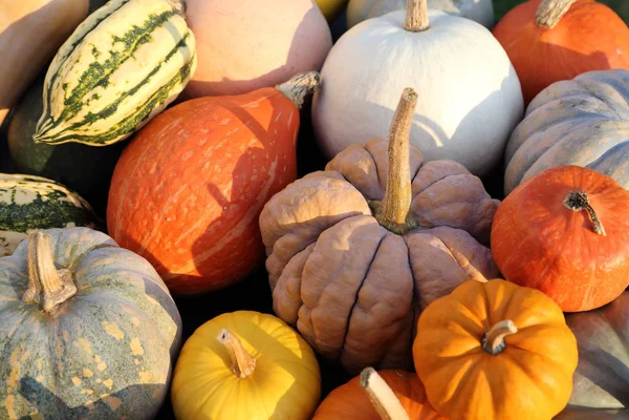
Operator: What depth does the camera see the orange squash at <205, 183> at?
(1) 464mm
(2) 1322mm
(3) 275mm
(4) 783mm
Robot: (4)
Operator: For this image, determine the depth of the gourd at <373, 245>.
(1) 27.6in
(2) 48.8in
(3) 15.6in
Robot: (1)
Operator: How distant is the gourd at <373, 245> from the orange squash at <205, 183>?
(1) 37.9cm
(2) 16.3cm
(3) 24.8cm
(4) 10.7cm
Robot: (2)
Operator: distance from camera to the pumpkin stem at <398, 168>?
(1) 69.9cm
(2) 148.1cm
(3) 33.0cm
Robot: (1)
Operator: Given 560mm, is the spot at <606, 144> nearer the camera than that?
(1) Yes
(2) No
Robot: (2)
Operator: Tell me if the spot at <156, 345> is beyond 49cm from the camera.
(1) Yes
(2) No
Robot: (1)
